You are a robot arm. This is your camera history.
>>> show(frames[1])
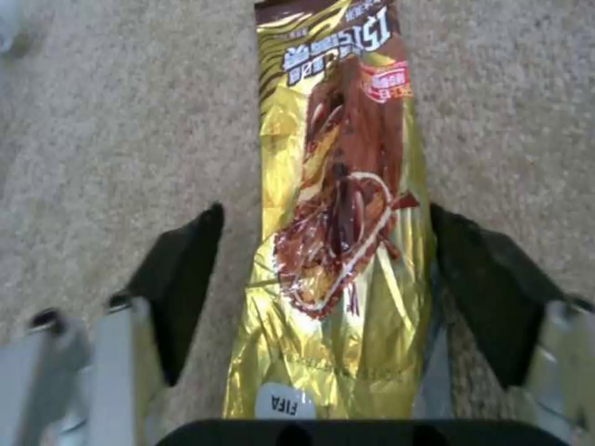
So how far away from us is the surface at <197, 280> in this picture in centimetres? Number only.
10.1

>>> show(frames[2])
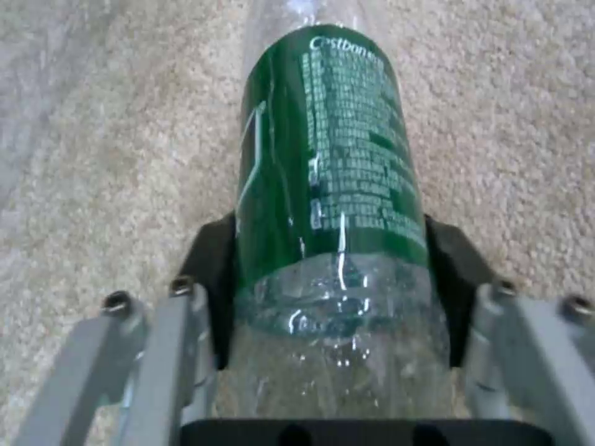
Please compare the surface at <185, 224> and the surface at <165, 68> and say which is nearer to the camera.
surface at <185, 224>

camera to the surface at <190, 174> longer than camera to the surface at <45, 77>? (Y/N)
N

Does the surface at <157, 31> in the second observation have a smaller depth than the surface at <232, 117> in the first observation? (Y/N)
N

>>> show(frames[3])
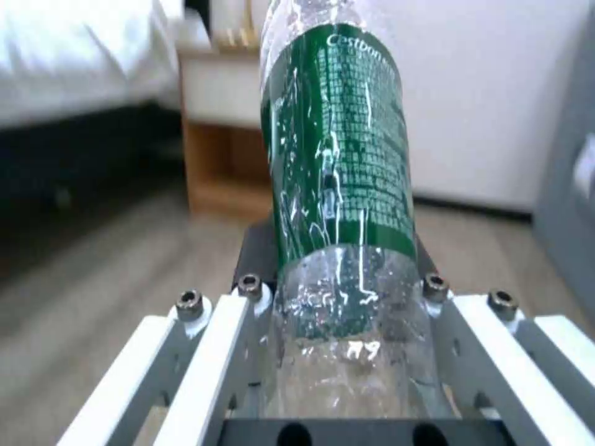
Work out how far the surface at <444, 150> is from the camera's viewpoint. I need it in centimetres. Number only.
113.8

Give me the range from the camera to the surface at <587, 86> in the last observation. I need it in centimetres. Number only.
85.9

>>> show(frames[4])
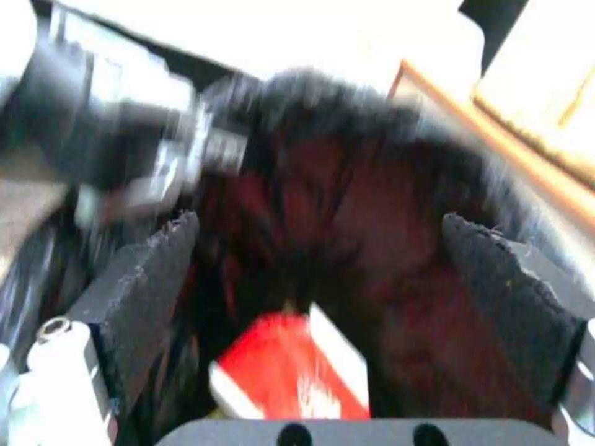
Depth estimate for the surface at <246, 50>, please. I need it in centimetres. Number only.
43.1

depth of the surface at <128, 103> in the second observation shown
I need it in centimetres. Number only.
16.2

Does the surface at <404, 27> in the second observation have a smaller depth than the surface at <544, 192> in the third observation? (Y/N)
Y

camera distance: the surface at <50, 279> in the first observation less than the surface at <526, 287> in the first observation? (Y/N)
N

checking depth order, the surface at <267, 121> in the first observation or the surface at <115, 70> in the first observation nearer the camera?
surface at <267, 121> in the first observation

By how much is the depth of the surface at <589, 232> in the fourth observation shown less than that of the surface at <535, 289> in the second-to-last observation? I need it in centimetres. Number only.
53.9

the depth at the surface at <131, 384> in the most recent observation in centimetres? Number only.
7.8

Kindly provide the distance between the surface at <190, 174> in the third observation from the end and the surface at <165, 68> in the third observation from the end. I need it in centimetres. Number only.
5.7

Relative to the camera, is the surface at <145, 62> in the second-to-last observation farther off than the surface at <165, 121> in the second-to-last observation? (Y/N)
N

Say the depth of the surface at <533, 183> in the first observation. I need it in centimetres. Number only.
11.6

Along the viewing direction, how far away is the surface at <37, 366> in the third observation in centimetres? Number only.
57.3

